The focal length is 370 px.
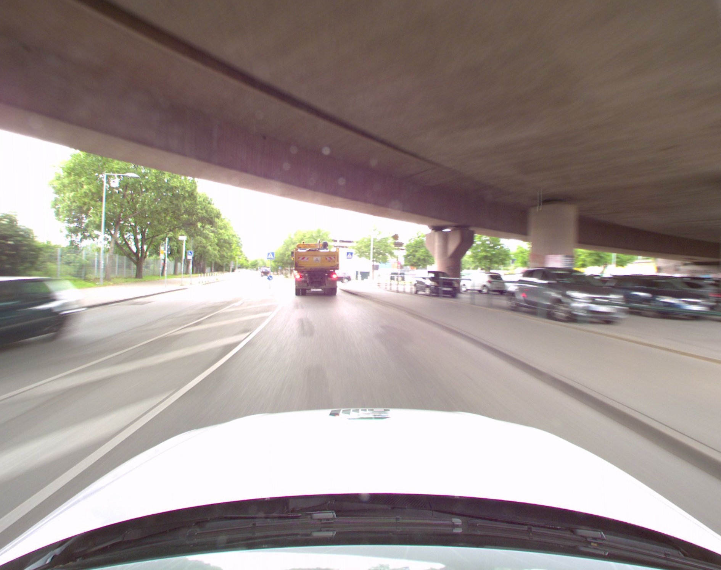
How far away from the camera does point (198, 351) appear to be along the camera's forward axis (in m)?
7.12

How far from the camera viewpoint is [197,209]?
3574cm

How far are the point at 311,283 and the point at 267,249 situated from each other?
343 inches

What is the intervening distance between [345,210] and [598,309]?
689 inches

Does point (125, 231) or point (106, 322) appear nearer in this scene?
point (106, 322)

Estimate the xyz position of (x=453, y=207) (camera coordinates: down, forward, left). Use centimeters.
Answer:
(-538, 2574, -645)

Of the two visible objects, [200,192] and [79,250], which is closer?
[79,250]

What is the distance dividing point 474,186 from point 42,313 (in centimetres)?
2267

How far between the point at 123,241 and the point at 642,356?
142 feet

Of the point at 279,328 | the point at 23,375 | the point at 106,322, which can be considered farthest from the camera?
the point at 106,322

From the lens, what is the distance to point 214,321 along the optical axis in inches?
433

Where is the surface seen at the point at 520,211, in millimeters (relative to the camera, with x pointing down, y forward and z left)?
(-5816, 29451, -12732)

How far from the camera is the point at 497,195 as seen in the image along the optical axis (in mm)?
25914

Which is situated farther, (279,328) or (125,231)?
(125,231)

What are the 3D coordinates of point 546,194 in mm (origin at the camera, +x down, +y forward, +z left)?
(-4184, 17172, -8628)

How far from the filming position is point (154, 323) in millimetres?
10779

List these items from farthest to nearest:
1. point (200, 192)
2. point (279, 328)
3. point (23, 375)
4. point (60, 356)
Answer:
point (200, 192)
point (279, 328)
point (60, 356)
point (23, 375)

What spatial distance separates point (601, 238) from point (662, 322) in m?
25.7

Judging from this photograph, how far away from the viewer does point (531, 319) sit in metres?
10.4

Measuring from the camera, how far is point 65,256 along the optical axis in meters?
30.3

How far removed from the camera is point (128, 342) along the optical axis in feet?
26.2

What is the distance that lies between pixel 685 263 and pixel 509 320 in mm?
48725

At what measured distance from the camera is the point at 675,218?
2029cm
